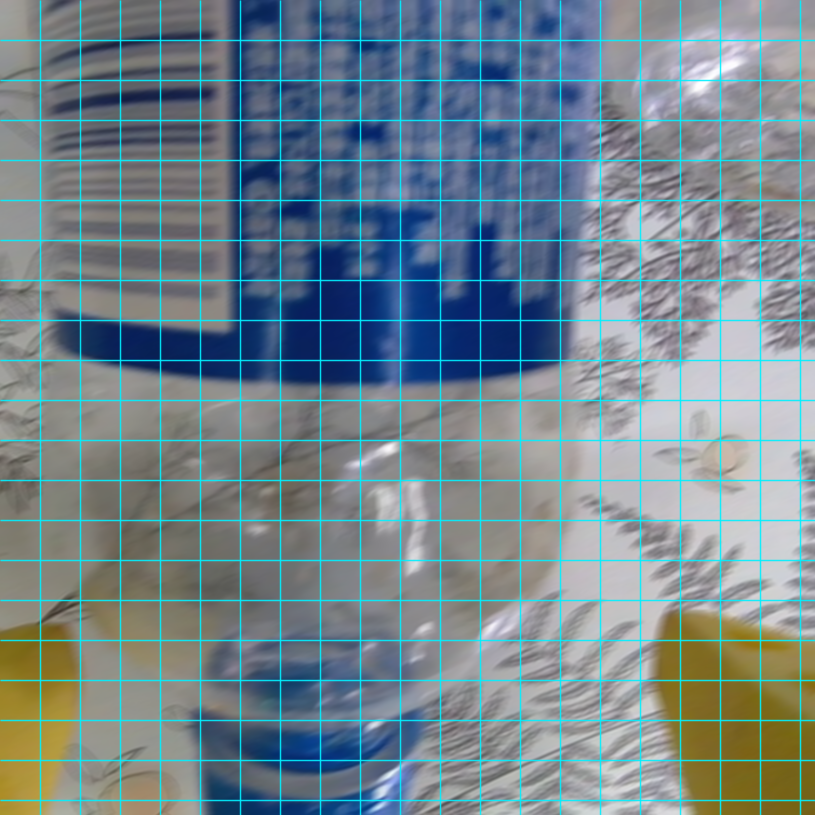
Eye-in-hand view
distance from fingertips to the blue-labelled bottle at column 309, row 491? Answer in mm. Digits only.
36
